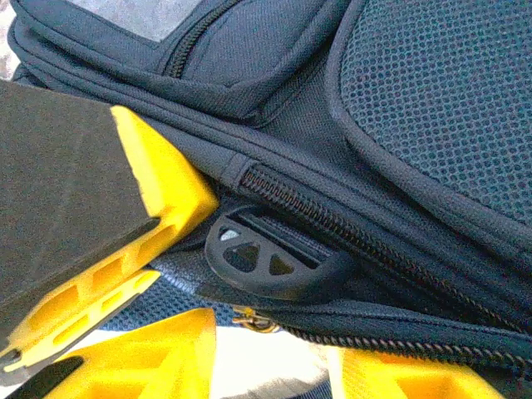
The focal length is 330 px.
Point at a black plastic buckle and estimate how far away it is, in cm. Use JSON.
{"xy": [253, 251], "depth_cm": 8.2}
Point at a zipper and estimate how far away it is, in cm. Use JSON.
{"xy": [184, 49], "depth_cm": 13.3}
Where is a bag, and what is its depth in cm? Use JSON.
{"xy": [357, 130], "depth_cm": 9.3}
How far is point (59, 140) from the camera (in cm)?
6.8
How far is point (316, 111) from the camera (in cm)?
11.2
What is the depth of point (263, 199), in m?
0.093
